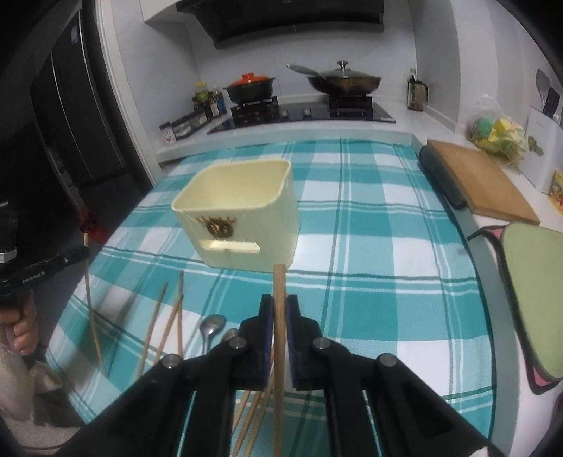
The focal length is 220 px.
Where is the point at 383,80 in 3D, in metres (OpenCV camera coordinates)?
(0.556, -0.860, 0.799)

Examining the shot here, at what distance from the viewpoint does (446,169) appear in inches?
13.11

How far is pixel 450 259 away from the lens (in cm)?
26.8

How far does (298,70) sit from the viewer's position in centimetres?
50.8

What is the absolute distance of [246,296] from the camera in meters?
0.30

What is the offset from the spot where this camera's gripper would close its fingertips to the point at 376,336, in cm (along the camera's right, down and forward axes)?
(11.8, 7.7, 9.6)

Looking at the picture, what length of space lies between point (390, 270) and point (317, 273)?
111mm

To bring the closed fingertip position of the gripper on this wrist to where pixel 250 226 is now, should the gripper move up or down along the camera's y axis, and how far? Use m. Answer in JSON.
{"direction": "up", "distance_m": 0.056}

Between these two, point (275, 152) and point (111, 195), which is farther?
point (111, 195)

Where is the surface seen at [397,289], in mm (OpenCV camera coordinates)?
(166, 63, 262)

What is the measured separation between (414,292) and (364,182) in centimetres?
28.2

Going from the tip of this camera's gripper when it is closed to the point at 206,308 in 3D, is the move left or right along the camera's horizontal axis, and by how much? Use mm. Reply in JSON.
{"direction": "left", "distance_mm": 106}

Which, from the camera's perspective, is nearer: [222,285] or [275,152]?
[222,285]

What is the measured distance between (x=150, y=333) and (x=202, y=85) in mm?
1257

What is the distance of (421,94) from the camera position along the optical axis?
673 millimetres

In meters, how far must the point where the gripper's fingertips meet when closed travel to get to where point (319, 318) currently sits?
0.15

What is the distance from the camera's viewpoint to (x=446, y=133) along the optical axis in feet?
1.70

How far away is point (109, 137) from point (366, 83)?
112.8 cm

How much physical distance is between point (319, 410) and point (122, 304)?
37.3cm

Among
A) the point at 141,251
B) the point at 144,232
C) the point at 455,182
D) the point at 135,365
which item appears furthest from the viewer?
the point at 144,232

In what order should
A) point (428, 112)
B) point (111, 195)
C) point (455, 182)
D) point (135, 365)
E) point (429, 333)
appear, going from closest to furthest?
point (429, 333) → point (135, 365) → point (455, 182) → point (428, 112) → point (111, 195)

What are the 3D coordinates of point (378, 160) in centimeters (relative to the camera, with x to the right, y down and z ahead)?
(27.4, -22.7, 51.5)

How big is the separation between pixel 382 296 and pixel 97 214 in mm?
1817

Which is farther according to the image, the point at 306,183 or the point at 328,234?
the point at 306,183

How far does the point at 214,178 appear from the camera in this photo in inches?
13.91

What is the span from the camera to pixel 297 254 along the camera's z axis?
1.111 ft

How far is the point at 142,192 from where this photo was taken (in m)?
0.90
